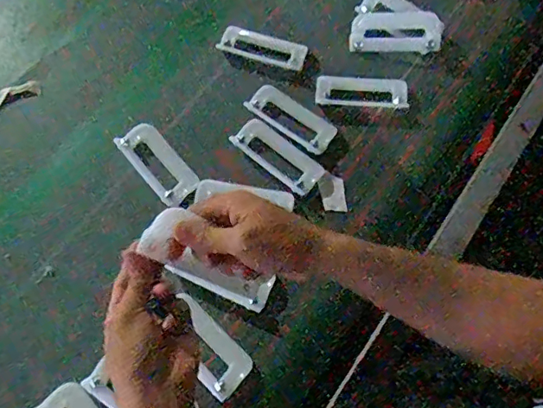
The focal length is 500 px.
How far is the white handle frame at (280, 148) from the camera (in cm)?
63.8
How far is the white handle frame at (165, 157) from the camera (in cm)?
64.0
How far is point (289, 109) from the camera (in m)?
0.652
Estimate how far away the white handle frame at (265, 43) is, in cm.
70.1
